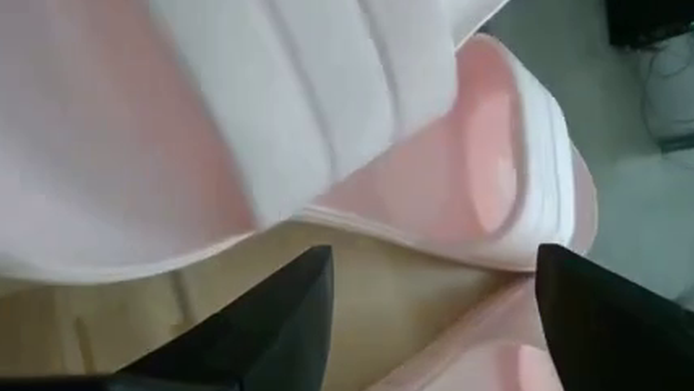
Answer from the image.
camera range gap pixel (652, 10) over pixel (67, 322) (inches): 79.2
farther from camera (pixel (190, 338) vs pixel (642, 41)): pixel (642, 41)
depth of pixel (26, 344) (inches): 11.3
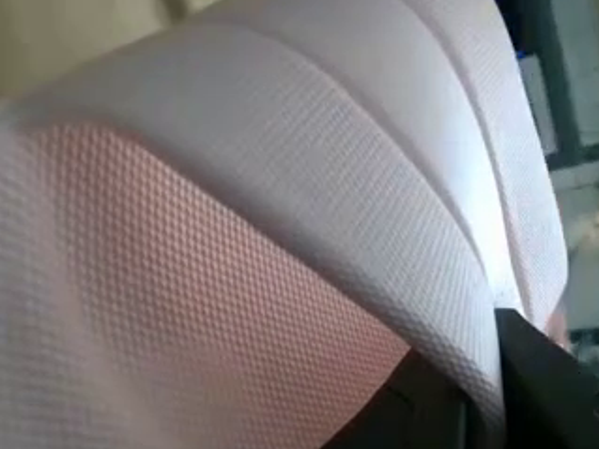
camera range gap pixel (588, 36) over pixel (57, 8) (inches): 97.7
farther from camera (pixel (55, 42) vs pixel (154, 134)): pixel (55, 42)
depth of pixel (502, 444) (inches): 3.1
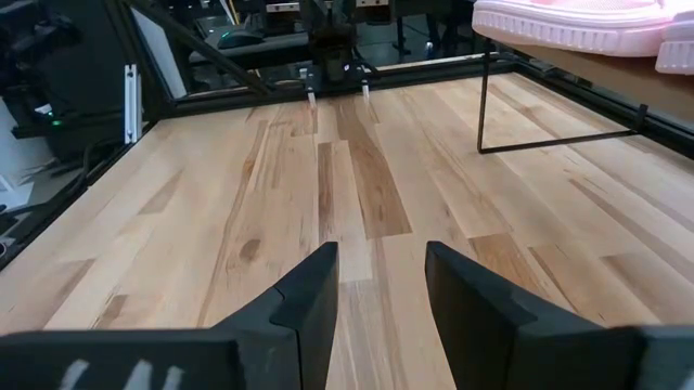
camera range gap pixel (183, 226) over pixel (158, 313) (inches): 3.8
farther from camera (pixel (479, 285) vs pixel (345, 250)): pixel (345, 250)
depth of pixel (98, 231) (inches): 15.0
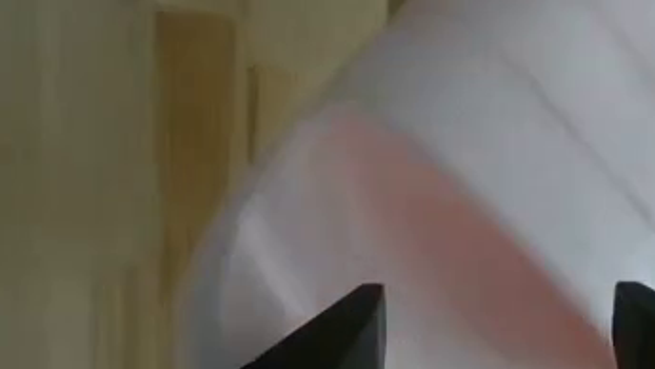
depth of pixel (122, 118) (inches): 12.0
